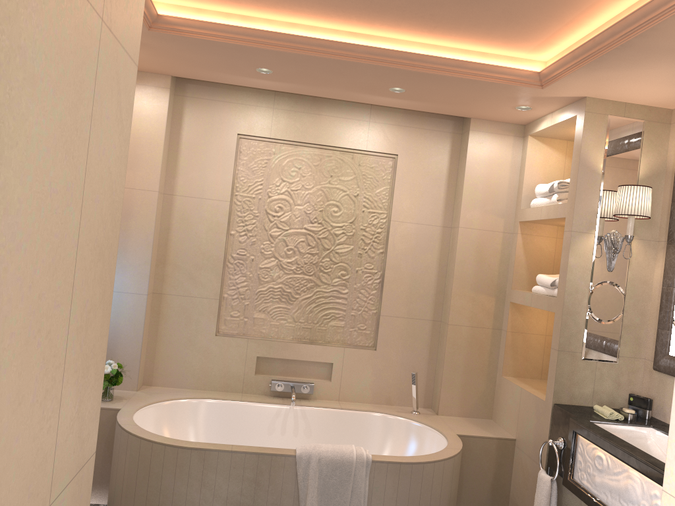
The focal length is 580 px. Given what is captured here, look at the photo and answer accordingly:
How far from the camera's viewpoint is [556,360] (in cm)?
313

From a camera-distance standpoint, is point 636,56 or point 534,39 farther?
point 534,39

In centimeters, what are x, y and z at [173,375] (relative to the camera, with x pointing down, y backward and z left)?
(79, -378, 106)

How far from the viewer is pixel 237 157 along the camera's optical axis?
383cm

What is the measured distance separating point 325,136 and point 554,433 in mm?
2253

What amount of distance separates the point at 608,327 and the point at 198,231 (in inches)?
98.3

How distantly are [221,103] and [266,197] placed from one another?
668mm

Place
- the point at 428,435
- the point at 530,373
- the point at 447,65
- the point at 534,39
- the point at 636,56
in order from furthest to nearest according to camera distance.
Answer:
the point at 530,373 > the point at 428,435 > the point at 447,65 > the point at 534,39 > the point at 636,56

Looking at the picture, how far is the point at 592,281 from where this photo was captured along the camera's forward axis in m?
3.12

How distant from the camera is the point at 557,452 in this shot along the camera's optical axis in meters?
2.90

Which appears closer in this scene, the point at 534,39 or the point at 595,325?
the point at 534,39

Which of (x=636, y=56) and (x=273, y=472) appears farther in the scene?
(x=273, y=472)

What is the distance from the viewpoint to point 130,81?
923mm

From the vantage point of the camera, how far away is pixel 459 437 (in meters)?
3.45

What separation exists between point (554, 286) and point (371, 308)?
1196 mm

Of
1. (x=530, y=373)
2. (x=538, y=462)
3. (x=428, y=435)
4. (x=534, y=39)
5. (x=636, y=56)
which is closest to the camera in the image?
(x=636, y=56)

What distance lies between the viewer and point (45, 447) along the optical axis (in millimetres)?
717

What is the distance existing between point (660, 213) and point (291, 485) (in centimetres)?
241

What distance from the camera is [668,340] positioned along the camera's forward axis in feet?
9.73

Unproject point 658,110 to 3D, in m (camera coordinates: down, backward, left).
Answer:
(-0.77, -3.16, -1.73)

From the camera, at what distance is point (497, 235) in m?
3.85

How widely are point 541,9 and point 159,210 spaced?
2.45 metres

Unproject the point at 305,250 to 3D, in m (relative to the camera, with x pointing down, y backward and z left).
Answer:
(-0.02, -3.89, 0.21)
